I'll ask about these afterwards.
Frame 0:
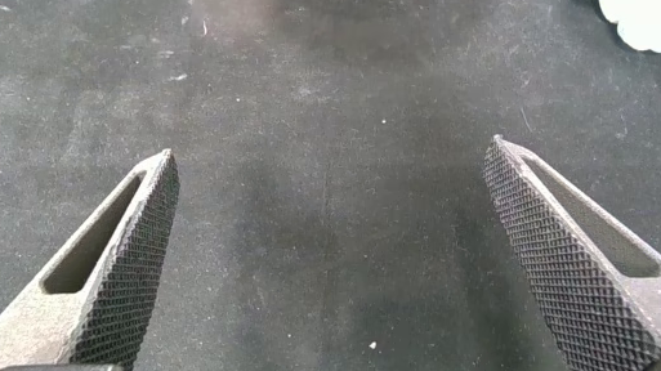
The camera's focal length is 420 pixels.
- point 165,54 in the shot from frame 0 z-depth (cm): 21.6
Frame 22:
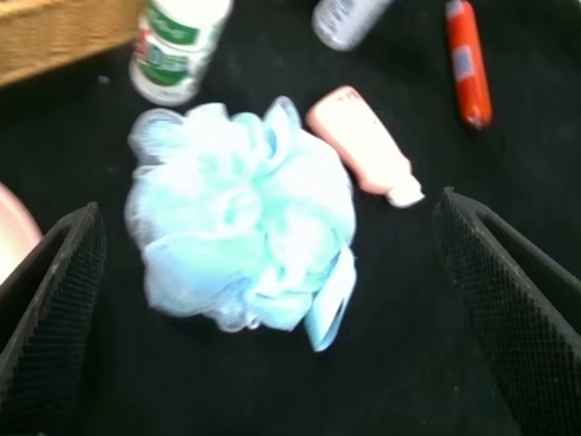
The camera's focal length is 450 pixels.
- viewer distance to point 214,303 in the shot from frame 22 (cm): 23.0
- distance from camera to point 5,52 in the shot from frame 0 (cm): 21.0
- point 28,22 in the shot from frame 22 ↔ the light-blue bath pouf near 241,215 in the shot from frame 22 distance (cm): 18.5
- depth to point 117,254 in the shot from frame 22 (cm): 27.9
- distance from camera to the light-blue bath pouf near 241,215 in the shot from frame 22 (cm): 22.9
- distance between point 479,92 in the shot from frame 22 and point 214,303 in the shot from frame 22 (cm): 38.5
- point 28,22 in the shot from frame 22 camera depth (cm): 26.0
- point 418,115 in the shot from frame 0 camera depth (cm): 21.2
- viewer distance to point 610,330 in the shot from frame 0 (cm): 7.9
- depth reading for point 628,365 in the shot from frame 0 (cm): 7.5
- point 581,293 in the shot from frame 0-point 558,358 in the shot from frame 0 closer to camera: point 581,293 in the shot from frame 0
